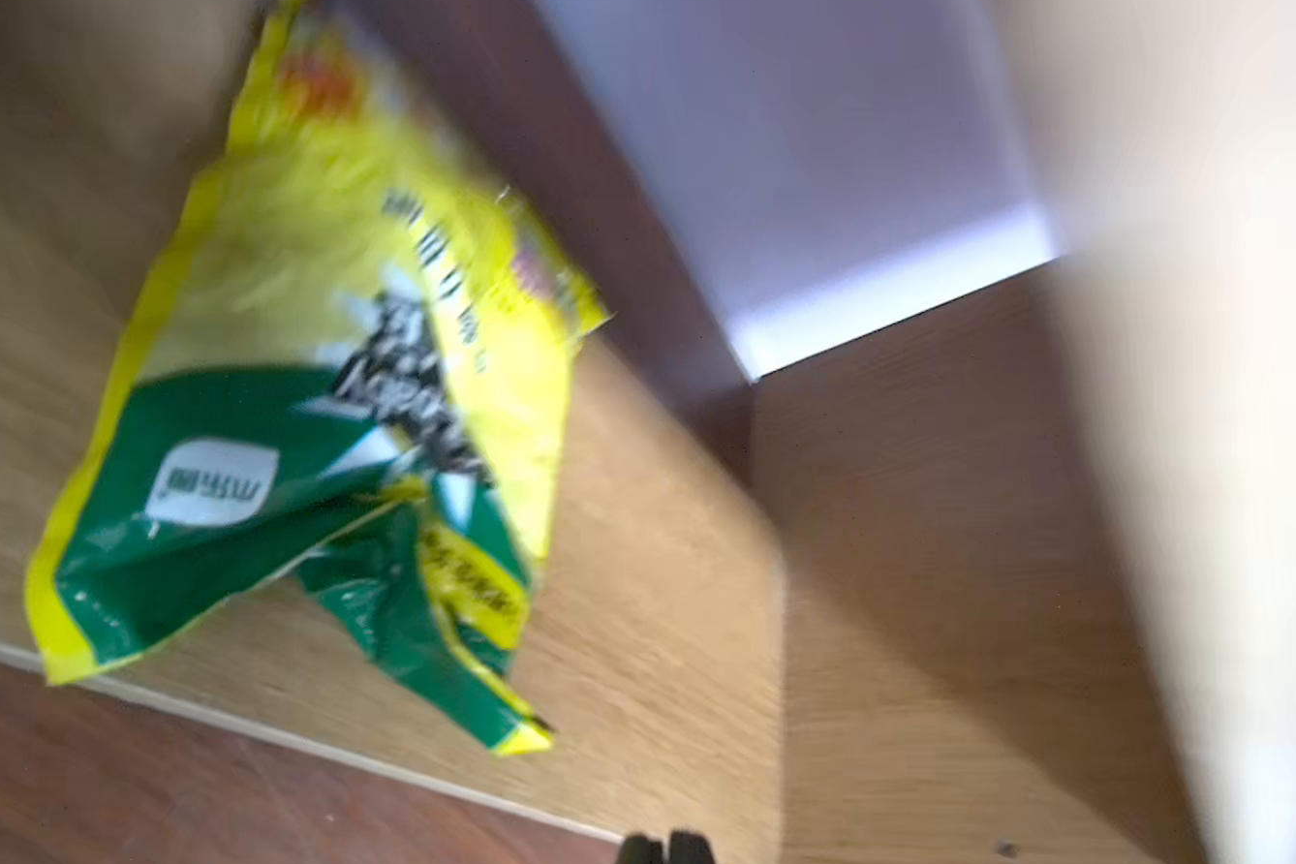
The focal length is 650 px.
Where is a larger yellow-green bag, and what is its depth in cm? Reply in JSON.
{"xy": [330, 424], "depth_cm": 11.5}
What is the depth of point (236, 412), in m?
0.11
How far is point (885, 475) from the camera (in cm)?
31.7
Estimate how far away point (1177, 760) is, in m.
0.20
